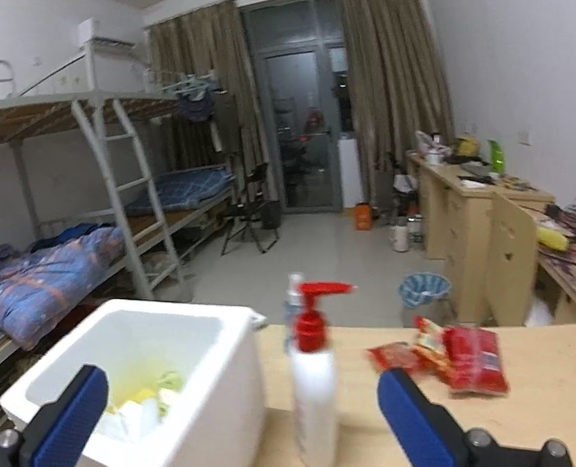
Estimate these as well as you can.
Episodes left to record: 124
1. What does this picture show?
A dorm-style room with metal bunk beds on the left, desks on the right and a glass door at the back, seen past a light wooden tabletop holding a white box, a white bottle with a red pump top and some red packets, with blue gripper fingertips at the bottom edge.
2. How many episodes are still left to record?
There are 124 episodes still left to record.
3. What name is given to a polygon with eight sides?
An octagon
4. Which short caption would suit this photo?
A gripper faces a white box, a pump bottle and red packets on a table in a room with bunk beds.
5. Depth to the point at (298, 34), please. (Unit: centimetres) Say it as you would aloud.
Three hundred twenty-eight centimetres.
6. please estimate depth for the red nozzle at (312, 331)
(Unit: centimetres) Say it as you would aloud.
Twenty-four centimetres.
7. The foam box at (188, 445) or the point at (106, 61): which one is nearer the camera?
The foam box at (188, 445).
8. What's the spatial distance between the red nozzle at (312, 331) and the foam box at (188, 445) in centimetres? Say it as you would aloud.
Twelve centimetres.
